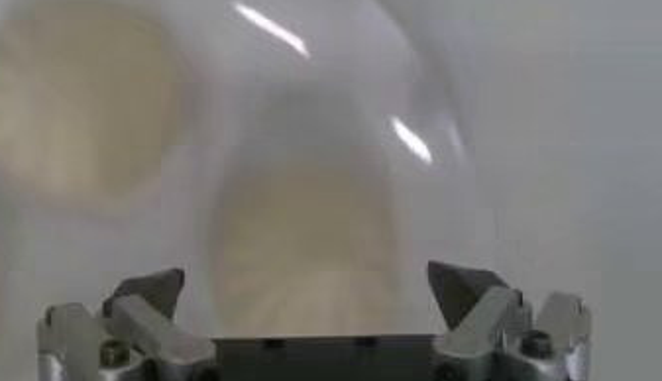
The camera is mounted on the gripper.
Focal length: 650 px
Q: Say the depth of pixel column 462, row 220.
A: 11.4 in.
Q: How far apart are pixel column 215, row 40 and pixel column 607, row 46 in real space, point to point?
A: 8.1 in.
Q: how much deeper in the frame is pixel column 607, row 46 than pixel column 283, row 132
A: 2.5 in.
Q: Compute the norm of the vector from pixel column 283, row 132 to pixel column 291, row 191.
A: 1.0 in.
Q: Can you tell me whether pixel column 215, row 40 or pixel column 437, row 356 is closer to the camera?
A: Pixel column 437, row 356.
